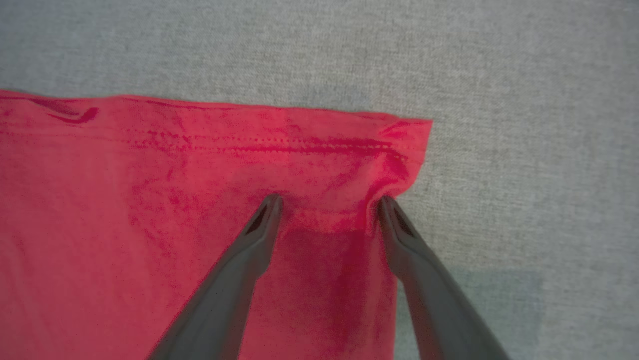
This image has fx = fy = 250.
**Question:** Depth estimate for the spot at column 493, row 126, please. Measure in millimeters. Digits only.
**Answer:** 115

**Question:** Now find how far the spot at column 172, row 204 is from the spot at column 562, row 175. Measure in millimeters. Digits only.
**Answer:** 181

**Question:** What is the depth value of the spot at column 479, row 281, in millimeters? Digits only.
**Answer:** 111

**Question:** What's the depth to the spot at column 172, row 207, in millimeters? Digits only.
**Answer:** 110

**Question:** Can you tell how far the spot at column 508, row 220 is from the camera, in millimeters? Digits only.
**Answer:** 112

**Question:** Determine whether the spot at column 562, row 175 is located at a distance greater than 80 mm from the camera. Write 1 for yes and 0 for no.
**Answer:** 1

